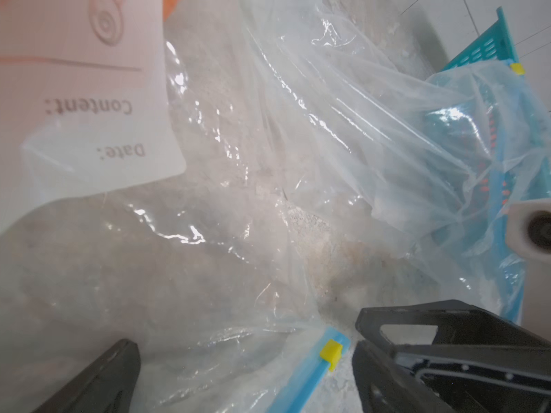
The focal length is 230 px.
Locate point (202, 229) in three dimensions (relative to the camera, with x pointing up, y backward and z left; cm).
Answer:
(-1.1, -11.7, 3.9)

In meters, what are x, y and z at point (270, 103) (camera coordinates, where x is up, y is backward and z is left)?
(0.068, -0.166, 0.005)

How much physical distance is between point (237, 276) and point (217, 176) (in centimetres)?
5.4

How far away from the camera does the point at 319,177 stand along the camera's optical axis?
0.190 m

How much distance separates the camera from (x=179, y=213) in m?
0.111

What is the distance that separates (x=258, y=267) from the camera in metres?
0.137

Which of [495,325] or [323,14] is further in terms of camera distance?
[323,14]

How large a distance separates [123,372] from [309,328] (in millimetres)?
111

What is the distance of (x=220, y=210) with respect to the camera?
12.6cm

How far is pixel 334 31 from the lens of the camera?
0.252m

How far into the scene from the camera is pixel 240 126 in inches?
5.69

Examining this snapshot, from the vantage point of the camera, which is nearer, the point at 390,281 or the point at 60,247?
the point at 60,247

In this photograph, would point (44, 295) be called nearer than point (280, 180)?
Yes

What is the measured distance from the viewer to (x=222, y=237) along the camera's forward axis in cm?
12.4

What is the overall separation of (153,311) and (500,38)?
53.1 cm

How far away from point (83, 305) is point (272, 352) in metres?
0.100

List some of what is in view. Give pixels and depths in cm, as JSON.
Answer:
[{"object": "yellow slider", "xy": [332, 352], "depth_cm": 14.0}]

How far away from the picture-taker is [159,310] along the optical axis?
0.097 m
